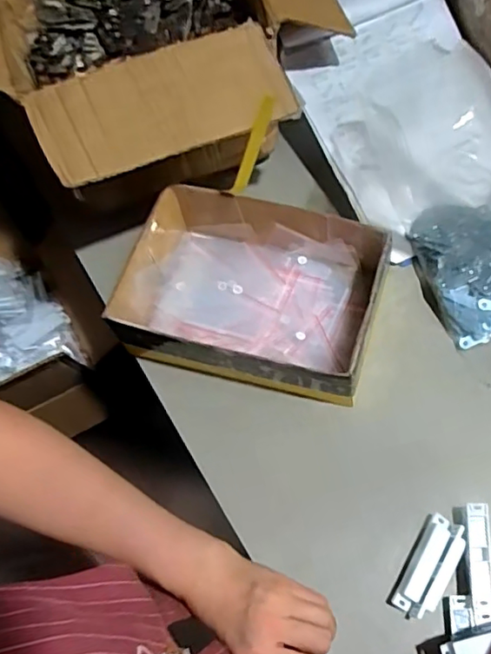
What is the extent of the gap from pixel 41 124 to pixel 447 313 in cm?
42.4

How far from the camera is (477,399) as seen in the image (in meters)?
0.545

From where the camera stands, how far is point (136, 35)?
732mm

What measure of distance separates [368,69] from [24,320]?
553 millimetres

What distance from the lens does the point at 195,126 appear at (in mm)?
569

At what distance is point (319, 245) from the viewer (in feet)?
2.097

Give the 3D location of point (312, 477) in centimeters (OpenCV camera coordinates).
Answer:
(7.3, 16.1, 56.5)

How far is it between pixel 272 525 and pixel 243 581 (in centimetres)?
12.3

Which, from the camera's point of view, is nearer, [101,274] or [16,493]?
[16,493]

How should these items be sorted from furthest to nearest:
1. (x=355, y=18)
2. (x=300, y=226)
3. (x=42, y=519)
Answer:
1. (x=355, y=18)
2. (x=300, y=226)
3. (x=42, y=519)

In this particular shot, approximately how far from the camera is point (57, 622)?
0.256 meters

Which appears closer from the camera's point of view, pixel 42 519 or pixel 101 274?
pixel 42 519

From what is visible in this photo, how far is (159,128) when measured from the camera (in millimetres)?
569

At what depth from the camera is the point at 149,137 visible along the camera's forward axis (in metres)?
0.565

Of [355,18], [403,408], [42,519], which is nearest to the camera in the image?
[42,519]

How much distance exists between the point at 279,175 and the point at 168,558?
0.491 metres

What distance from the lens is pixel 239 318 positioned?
60.8 centimetres

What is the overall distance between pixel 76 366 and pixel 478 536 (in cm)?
53.1

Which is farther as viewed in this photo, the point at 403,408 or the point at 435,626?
the point at 403,408

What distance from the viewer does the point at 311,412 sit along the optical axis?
0.583 m

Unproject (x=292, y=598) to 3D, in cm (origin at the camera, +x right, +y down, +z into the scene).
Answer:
(3.8, 22.3, 42.2)

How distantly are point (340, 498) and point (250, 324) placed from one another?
207 millimetres

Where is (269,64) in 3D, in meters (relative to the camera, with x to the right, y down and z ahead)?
(0.034, -0.247, 0.594)
